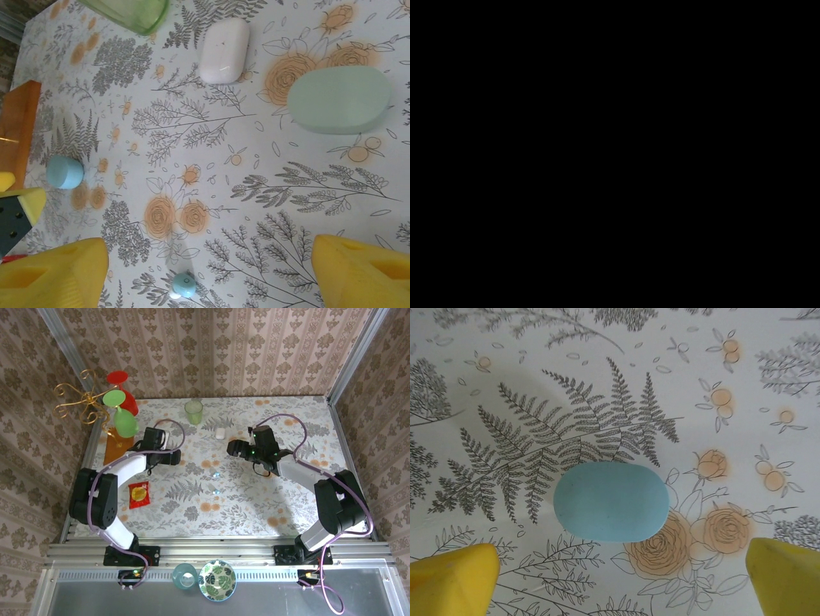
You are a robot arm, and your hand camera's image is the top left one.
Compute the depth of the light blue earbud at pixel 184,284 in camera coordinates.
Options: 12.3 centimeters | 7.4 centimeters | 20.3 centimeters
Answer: 20.3 centimeters
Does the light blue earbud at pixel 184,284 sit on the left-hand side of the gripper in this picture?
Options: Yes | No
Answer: Yes
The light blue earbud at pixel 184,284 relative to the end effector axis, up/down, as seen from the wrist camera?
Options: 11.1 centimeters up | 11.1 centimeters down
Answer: 11.1 centimeters down
